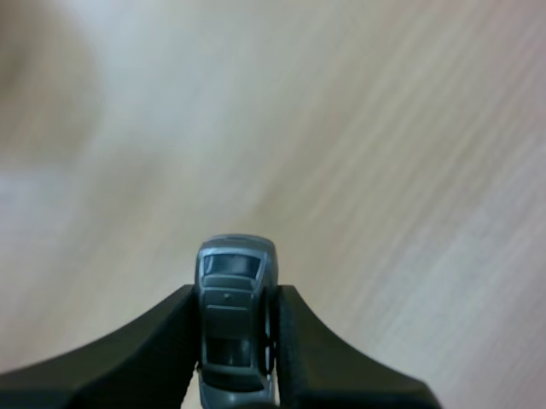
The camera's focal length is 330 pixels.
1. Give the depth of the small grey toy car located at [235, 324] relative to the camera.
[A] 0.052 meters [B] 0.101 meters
B
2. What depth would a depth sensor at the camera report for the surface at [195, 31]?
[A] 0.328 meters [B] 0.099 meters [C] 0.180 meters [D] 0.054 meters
C
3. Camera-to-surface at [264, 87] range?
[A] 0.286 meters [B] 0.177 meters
B
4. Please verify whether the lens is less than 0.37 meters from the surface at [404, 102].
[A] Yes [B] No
A
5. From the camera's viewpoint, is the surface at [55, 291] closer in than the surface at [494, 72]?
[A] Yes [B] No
B
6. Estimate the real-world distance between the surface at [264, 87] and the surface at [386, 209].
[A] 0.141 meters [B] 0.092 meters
B
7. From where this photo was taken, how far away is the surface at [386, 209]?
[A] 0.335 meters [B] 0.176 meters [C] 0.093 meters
B
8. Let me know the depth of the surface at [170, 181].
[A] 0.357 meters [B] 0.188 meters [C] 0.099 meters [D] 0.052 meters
B
